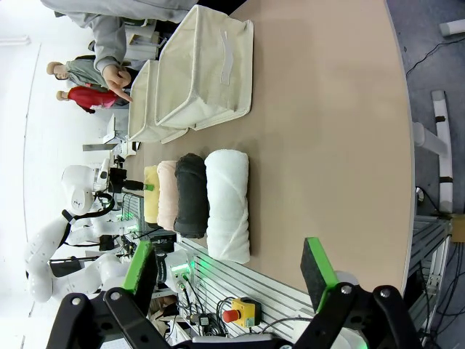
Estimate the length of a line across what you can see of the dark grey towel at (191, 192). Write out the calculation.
Real size ≈ 20.6 cm
Endpoints: (190, 237), (192, 154)
Size in pixels = √((192 - 190)² + (237 - 154)²) = 83 px
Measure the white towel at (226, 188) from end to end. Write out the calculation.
Real size ≈ 20.5 cm
Endpoints: (226, 150), (228, 259)
Size in pixels = √((228 - 226)² + (259 - 150)²) = 109 px
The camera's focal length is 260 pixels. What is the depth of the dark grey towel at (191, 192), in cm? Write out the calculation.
Distance = focal length × real size / size in pixels = 260 × 20.6 / 83 = 64.5 cm
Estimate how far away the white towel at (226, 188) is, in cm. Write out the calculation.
Distance = focal length × real size / size in pixels = 260 × 20.5 / 109 = 48.9 cm
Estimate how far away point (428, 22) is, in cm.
81.5
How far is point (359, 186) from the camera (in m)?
0.316
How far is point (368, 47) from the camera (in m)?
0.291
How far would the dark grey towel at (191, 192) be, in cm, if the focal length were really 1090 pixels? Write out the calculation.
Distance = focal length × real size / size in pixels = 1090 × 20.6 / 83 = 270.5 cm
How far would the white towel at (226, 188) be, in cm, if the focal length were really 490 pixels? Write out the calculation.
Distance = focal length × real size / size in pixels = 490 × 20.5 / 109 = 92.2 cm
